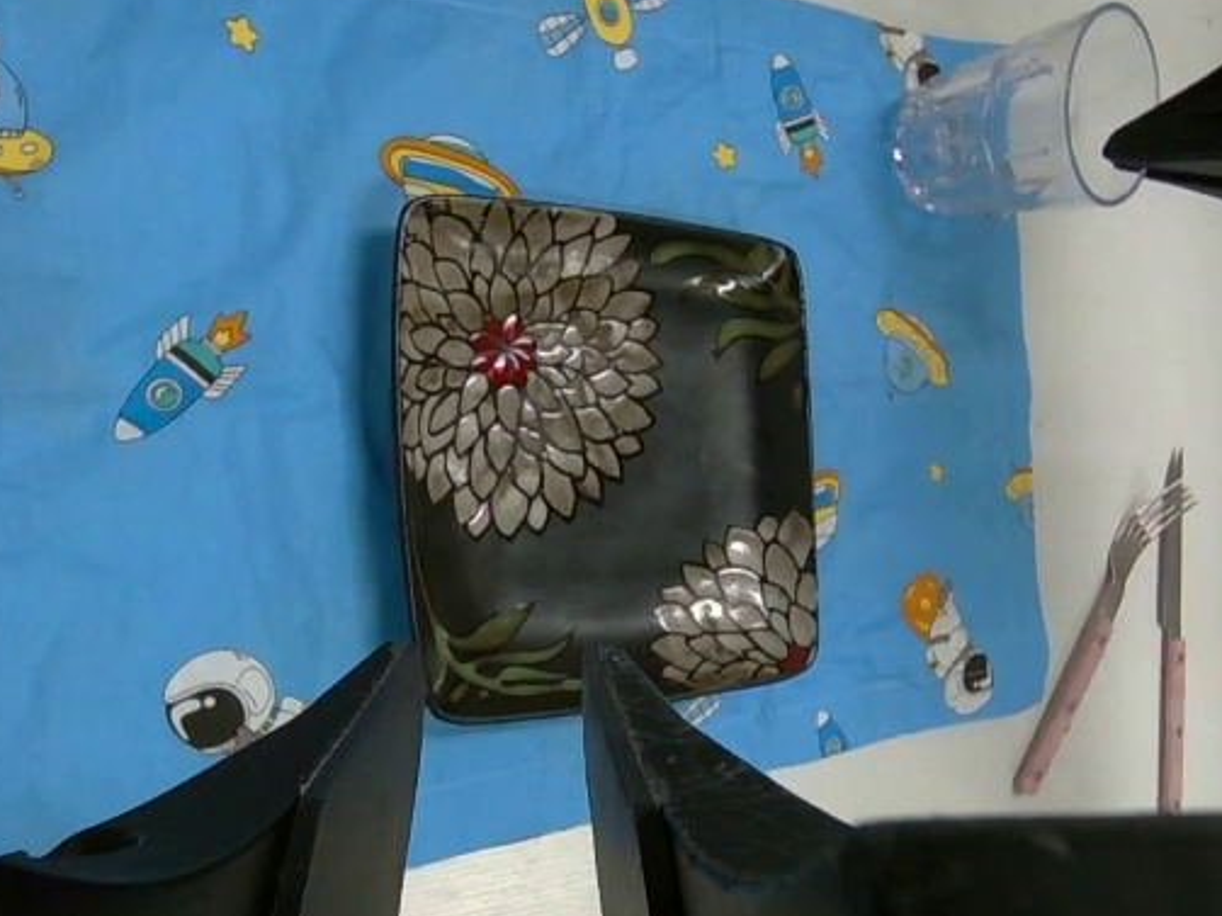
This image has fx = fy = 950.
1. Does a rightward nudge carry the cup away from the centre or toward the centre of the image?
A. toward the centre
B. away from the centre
B. away from the centre
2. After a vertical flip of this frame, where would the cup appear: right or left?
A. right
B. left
A. right
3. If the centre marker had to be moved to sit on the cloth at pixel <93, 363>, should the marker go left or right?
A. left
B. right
A. left
